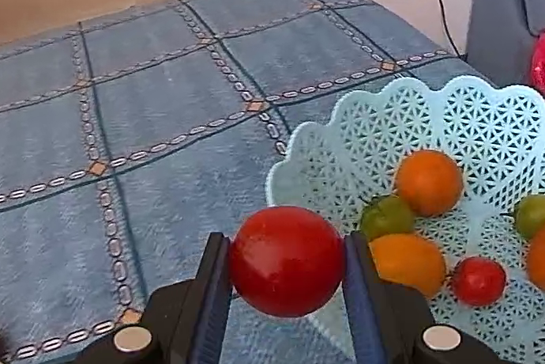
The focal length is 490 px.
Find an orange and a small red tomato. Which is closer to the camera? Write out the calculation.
Orange: at (430, 180), depth ~ 26.0 cm
Small red tomato: at (284, 255), depth ~ 11.0 cm
Comparison: 11.0 < 26.0
Closer to the camera: small red tomato
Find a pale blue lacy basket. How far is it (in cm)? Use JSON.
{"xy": [509, 144], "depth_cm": 28.8}
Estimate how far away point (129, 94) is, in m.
0.400
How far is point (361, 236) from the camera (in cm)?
11.6
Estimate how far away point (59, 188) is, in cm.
31.4
